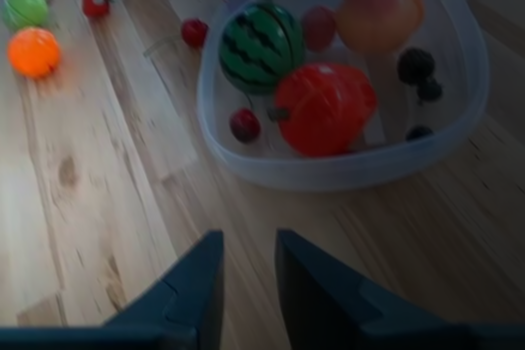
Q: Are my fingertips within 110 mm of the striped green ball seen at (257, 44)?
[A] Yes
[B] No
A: [B]
